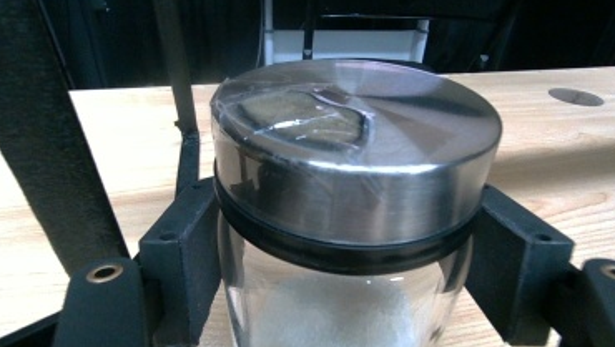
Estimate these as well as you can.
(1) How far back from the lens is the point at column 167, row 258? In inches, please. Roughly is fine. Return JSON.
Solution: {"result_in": 3}
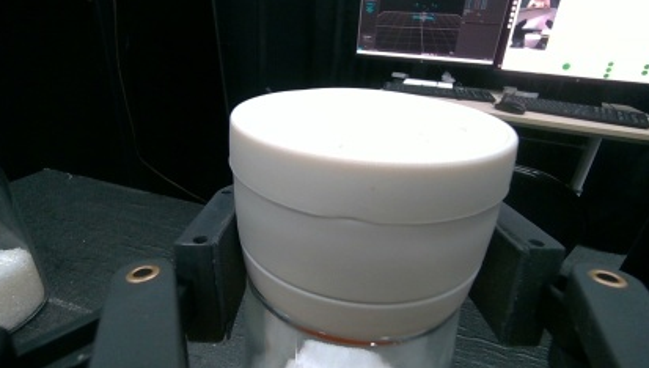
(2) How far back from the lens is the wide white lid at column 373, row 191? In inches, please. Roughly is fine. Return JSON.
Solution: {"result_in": 2}
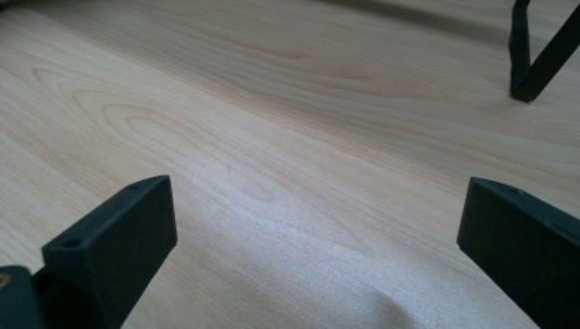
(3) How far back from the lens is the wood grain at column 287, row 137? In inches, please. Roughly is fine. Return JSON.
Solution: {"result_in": 6}
